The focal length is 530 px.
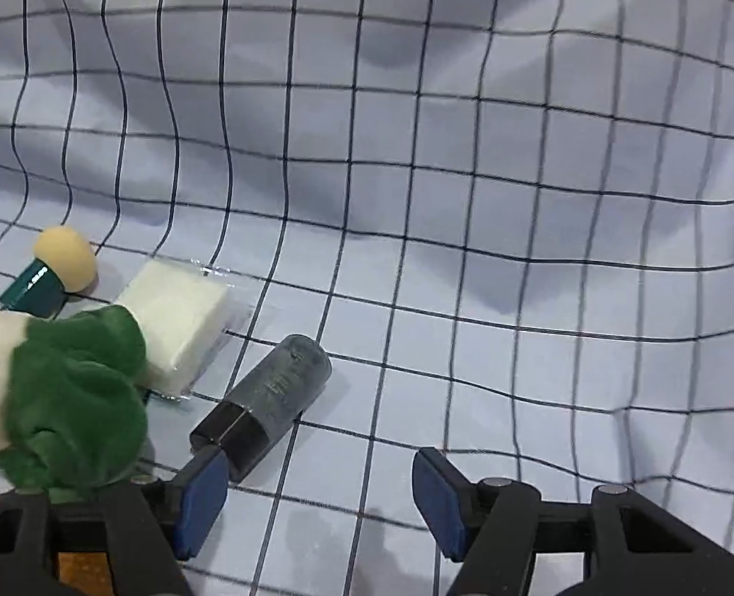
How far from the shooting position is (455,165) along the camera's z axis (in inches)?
10.67

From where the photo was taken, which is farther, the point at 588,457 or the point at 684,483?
the point at 588,457

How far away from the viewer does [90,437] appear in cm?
16.0

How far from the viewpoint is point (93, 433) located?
0.161 meters

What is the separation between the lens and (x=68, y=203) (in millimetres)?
292

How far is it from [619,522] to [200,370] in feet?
0.680

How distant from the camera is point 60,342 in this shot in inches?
6.54

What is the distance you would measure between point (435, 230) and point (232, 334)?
0.122 m

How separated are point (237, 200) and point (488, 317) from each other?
15.9 cm

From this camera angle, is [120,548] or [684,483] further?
[684,483]

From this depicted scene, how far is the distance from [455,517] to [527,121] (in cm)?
21.4

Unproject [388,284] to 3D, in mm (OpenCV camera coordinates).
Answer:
(12, -8, 296)

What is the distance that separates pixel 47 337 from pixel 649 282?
29.0cm

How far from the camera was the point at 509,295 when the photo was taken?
0.931 ft

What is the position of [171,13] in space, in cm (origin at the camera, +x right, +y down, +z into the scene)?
(-9.8, -15.0, 23.3)

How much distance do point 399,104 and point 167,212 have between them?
151 mm

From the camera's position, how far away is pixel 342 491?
21.4cm

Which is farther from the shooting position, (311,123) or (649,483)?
(311,123)

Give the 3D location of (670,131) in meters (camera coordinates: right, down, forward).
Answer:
(0.160, -0.088, 0.235)

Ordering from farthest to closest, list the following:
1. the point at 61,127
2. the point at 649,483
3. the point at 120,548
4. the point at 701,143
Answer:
1. the point at 61,127
2. the point at 701,143
3. the point at 649,483
4. the point at 120,548

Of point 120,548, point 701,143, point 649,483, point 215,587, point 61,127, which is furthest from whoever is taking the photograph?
point 61,127

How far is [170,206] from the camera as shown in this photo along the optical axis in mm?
301

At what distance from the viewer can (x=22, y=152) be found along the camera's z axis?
0.263 meters
